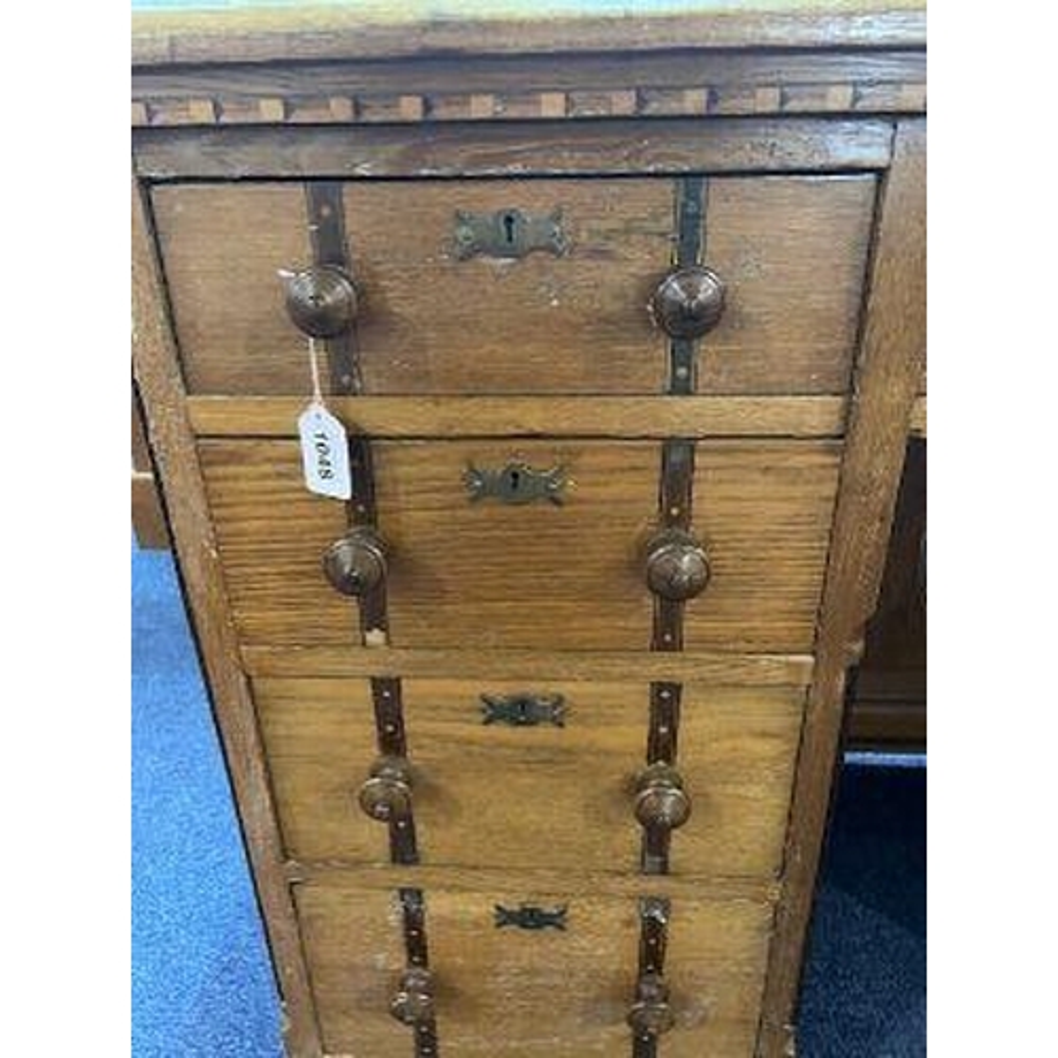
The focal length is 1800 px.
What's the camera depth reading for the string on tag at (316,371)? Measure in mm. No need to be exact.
812 millimetres

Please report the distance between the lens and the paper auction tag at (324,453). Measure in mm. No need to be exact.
828 millimetres

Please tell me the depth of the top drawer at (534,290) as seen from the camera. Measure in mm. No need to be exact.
792 millimetres

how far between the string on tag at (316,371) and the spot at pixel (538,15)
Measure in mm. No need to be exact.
188 millimetres

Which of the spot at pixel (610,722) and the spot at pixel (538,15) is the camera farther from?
the spot at pixel (610,722)

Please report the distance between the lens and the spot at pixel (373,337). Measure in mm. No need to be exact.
806 millimetres

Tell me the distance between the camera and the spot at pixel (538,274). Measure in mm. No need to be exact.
789 millimetres

